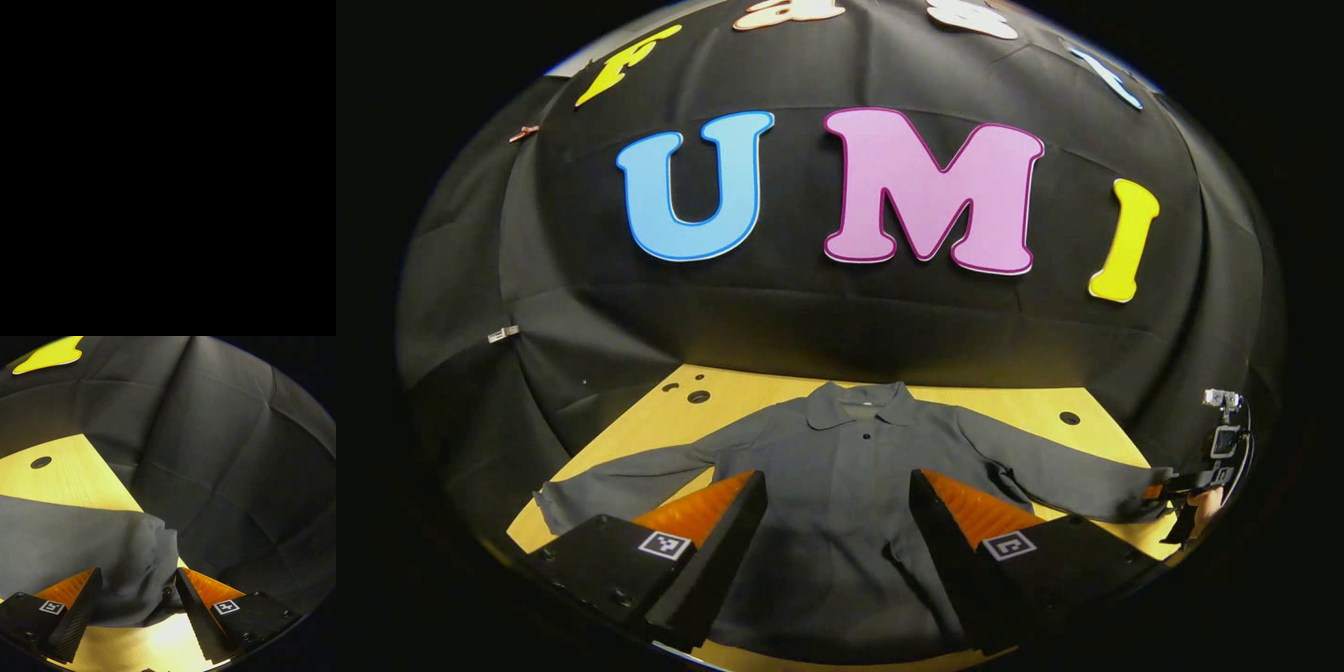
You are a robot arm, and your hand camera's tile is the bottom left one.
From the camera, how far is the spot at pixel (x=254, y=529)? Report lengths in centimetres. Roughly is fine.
46 cm
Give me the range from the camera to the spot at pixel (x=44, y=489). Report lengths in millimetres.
200 mm
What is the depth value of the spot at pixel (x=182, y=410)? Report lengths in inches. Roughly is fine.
14 in
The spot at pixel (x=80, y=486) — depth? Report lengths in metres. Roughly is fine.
0.23 m
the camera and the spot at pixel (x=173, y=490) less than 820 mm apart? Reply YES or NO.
YES
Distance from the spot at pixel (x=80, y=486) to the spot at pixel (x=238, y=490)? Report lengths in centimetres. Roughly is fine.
44 cm
